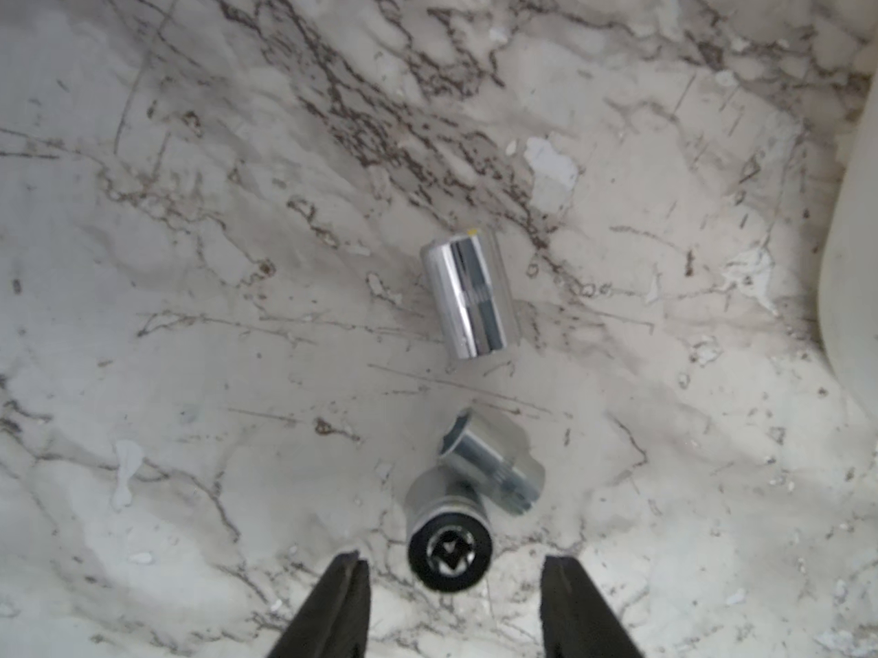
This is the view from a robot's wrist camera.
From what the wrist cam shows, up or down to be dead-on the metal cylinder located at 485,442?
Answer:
up
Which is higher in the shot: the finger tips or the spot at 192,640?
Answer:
the finger tips
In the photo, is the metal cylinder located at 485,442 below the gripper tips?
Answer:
no
